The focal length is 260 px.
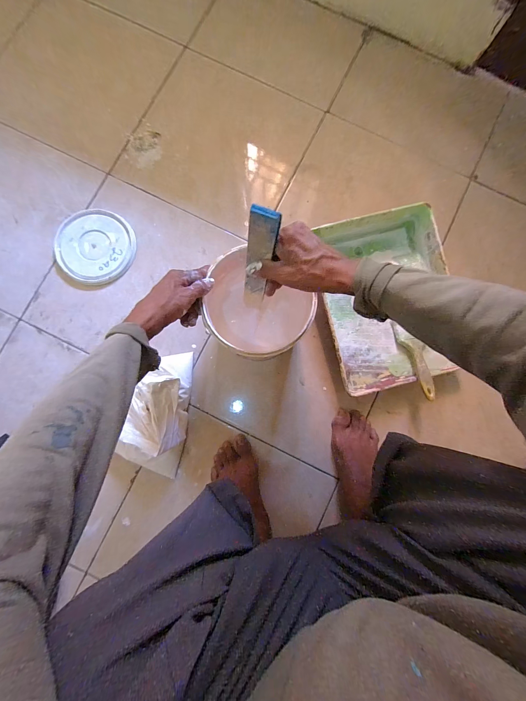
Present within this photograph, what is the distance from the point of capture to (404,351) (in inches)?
21.63

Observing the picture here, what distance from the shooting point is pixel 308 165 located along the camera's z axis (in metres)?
0.64

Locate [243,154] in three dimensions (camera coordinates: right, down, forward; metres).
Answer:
(-0.046, -0.474, 0.621)

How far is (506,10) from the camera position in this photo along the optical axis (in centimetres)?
58.1

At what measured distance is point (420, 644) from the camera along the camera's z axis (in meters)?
0.19

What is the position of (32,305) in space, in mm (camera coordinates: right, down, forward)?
(-521, -102, 580)

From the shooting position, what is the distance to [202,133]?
61.9cm

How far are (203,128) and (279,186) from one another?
8.99 inches

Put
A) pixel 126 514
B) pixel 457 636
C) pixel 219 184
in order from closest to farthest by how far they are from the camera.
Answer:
pixel 457 636, pixel 126 514, pixel 219 184

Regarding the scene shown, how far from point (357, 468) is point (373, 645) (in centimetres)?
32.4

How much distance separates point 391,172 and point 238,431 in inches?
29.00

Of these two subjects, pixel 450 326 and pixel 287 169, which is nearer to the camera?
pixel 450 326

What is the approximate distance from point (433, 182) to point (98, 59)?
3.020ft

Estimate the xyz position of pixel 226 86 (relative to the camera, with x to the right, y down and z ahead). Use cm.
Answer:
(-9.0, -66.1, 64.1)

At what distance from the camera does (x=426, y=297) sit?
0.24m

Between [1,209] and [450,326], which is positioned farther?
[1,209]

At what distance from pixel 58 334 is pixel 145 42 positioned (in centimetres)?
82.7

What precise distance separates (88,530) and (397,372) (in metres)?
0.73

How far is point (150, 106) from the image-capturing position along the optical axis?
0.64 m

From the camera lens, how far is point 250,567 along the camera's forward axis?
1.033 ft

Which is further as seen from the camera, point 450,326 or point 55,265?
point 55,265

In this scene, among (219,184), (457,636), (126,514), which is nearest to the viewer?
(457,636)

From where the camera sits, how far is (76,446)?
0.705 feet
